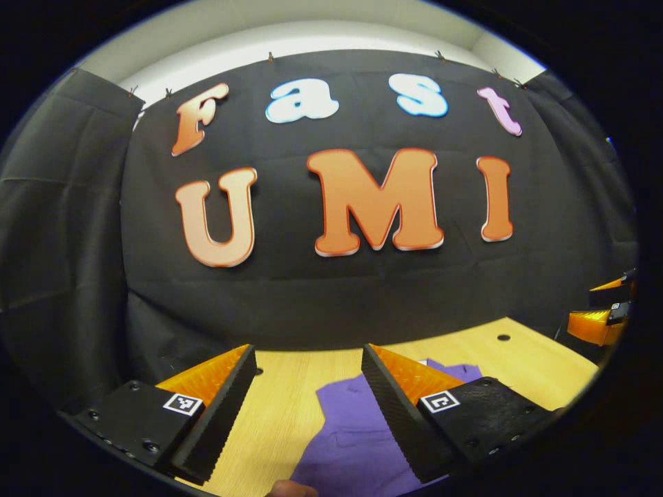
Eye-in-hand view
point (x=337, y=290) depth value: 0.642 meters
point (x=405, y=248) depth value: 0.604 meters
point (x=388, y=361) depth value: 0.114 meters
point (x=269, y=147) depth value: 0.559 meters
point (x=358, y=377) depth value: 0.547 meters
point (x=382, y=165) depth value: 0.558 meters
